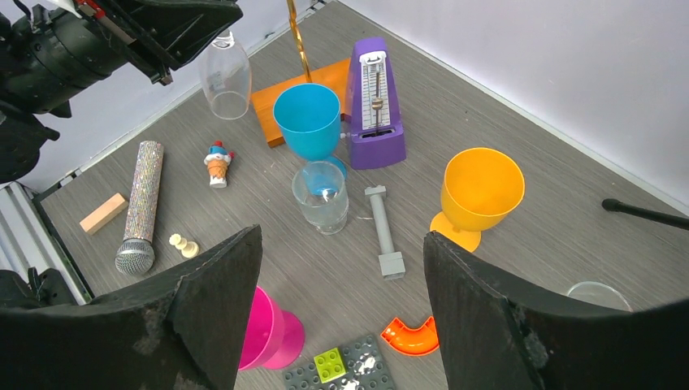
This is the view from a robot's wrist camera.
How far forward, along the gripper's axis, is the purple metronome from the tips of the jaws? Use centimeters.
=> 33.5 cm
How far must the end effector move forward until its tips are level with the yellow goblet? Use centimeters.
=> 20.3 cm
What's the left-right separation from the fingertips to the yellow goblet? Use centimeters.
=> Right by 17.5 cm
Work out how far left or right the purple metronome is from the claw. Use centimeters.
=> Right by 4.2 cm
